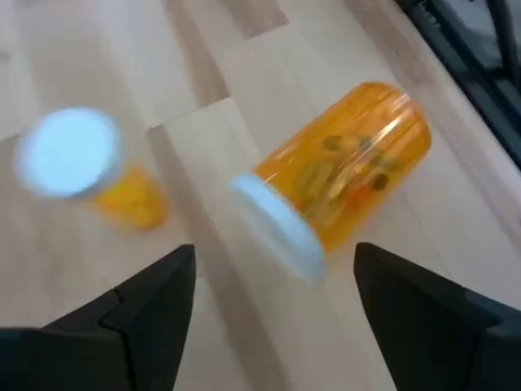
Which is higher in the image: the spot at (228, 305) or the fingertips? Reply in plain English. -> The fingertips are higher in the image.
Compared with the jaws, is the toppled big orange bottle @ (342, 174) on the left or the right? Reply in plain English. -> From the hand's current position, the toppled big orange bottle @ (342, 174) is to the right.
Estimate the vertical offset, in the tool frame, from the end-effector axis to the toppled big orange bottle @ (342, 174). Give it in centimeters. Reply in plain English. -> Measured in the wrist cam image, the toppled big orange bottle @ (342, 174)'s vertical distance from the end effector's aim line is 2.5 cm up.
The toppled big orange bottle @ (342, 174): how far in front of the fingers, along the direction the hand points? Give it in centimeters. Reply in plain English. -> The remaining forward travel before the fingers are even with the toppled big orange bottle @ (342, 174) is 1.1 cm.
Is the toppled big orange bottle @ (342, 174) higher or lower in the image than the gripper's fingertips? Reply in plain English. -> The toppled big orange bottle @ (342, 174) is higher in the image.
